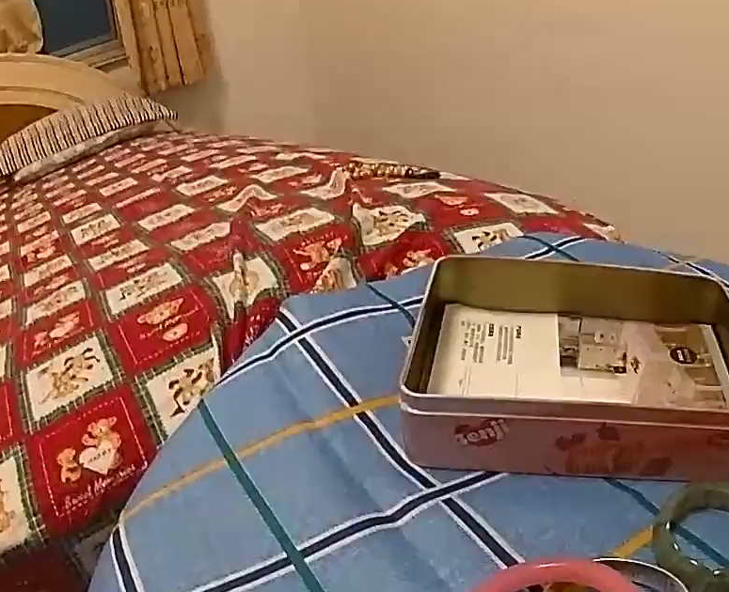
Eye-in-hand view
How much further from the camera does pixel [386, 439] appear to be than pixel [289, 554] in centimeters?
6.6cm more distance.
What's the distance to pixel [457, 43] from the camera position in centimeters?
Around 170.2cm.
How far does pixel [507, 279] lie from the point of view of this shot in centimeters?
I'd estimate 38.9cm.
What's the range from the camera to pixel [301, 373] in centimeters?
Pixel [301, 373] sits about 35.5cm away.
